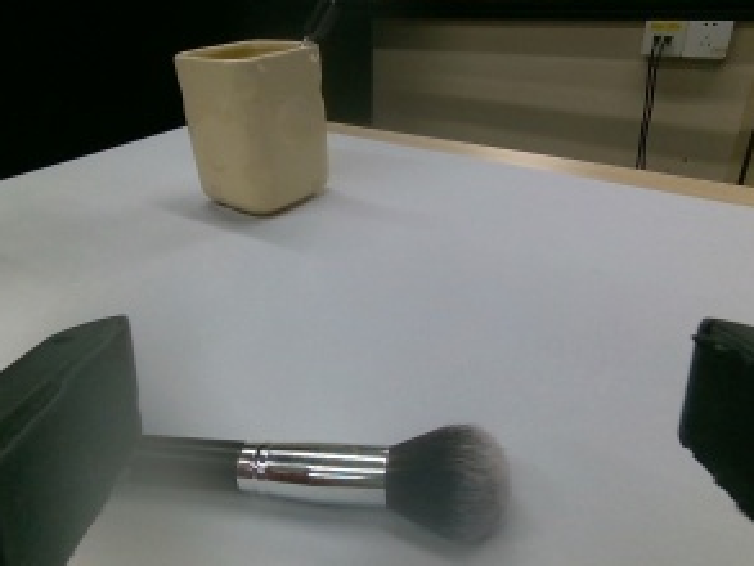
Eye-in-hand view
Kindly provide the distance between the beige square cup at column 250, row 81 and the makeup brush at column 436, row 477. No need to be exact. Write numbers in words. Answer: two hundred eighty-five millimetres
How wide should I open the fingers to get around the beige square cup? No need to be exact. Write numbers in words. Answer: ninety-seven millimetres
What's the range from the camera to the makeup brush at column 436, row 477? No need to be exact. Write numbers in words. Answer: one hundred sixty-eight millimetres
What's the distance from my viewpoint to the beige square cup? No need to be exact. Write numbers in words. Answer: three hundred fifty-seven millimetres
